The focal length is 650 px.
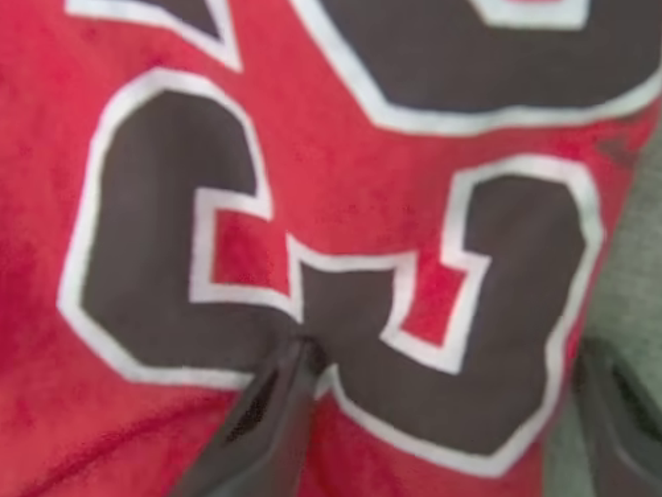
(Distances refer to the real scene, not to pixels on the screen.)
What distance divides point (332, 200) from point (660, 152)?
1.83 inches

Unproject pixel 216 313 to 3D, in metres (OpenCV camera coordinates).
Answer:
(-0.017, 0.010, 0.101)

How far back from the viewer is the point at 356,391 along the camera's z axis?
0.096m

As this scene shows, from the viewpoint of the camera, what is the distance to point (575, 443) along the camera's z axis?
94 mm

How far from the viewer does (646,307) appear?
8.9cm

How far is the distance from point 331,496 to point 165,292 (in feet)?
0.134

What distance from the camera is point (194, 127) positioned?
0.319 ft

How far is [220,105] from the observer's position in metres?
0.095

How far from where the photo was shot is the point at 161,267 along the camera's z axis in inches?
3.95

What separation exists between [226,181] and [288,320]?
0.022 metres

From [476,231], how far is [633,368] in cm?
3.3

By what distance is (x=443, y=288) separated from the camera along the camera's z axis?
0.086 meters

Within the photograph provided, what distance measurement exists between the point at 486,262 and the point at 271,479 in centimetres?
3.9

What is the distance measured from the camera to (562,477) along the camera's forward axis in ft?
0.311

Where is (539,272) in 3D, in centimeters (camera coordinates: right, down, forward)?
(2.7, 0.3, 8.2)

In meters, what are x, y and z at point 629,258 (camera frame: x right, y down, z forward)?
(0.043, 0.001, 0.089)

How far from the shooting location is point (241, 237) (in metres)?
0.100

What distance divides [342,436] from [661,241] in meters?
0.056
